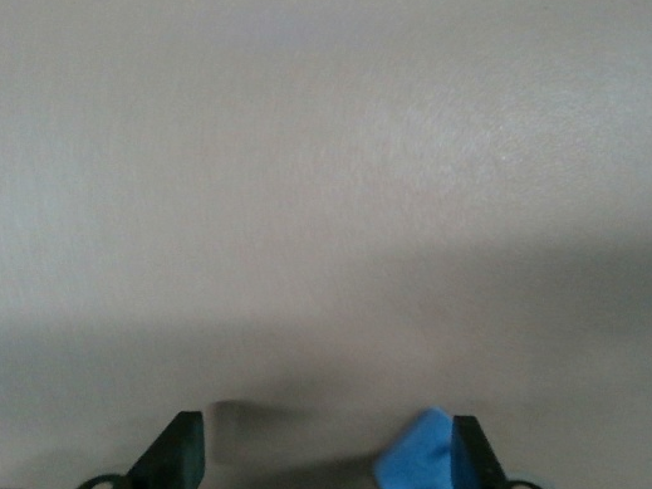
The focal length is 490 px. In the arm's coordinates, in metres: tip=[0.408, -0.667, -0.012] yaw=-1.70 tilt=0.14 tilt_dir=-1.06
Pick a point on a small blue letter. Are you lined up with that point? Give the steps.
Small blue letter: at (417, 474)
Spot straight below the gripper: (327, 444)
Gap right in the image ~ 0.028 m
Gap up in the image ~ -0.006 m
Image right, in the arm's axes = (cos(yaw), sin(yaw)) = (cos(-1.70), sin(-1.70)) = (-0.129, -0.992)
Image up, in the arm's axes = (-sin(yaw), cos(yaw)) = (0.992, -0.129)
Move = gap right * image right + gap up * image up = 0.028 * (-0.129, -0.992) + (-0.006) * (0.992, -0.129) = (-0.010, -0.027) m
New position = tip + move = (0.408, -0.667) + (-0.010, -0.027) = (0.398, -0.694) m
Distance to move = sqrt((-0.010)**2 + (-0.027)**2) = 0.029 m
Lined up (within 0.02 m)? 0.029 >= 0.02, so no
